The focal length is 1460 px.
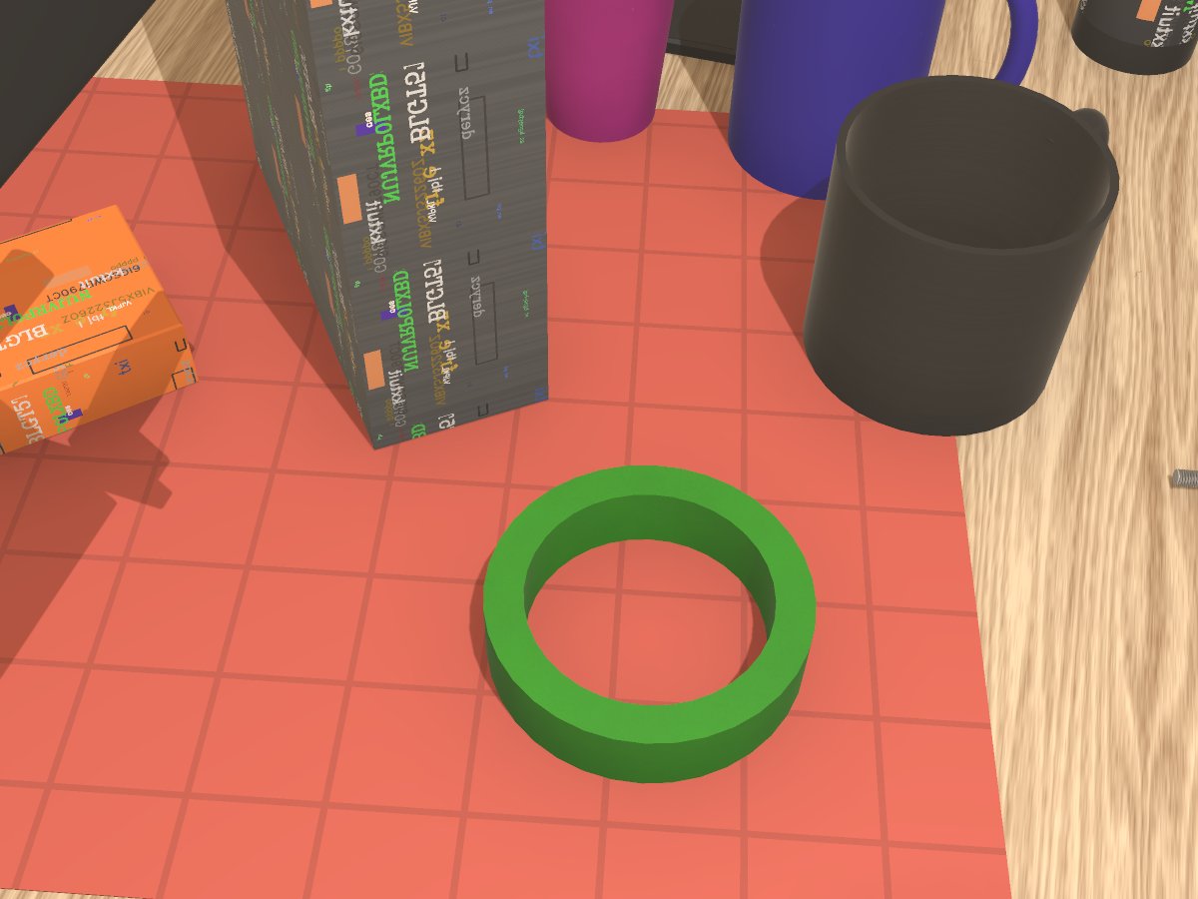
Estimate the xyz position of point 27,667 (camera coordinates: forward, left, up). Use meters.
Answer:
(0.445, 0.175, -0.067)

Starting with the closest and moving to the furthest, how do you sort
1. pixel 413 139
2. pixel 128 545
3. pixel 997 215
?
1. pixel 413 139
2. pixel 128 545
3. pixel 997 215

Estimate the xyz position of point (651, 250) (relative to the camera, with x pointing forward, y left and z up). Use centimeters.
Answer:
(57.1, -2.1, 7.8)

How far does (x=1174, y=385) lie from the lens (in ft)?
1.74

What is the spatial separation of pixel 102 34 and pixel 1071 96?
52.4 centimetres

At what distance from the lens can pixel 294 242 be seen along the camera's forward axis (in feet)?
1.82

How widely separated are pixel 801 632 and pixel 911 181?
194 millimetres

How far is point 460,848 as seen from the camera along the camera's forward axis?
411 millimetres

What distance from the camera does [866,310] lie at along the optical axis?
48.5 centimetres

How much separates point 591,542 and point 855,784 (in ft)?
0.37

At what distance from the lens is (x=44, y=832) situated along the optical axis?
411 mm

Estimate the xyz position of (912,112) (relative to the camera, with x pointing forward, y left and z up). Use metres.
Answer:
(0.511, -0.110, 0.118)

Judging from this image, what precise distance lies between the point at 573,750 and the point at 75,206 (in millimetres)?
316

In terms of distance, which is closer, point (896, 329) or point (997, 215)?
point (896, 329)

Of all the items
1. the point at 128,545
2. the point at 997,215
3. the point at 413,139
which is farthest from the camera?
the point at 997,215

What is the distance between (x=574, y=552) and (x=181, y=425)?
0.15 m

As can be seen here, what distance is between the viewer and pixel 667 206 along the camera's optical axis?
0.59 metres

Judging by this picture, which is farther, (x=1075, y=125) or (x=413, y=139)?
(x=1075, y=125)

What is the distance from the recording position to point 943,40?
26.20 inches

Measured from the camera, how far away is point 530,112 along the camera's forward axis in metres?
0.42

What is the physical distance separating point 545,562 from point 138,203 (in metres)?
0.25

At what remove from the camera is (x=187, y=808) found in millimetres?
417
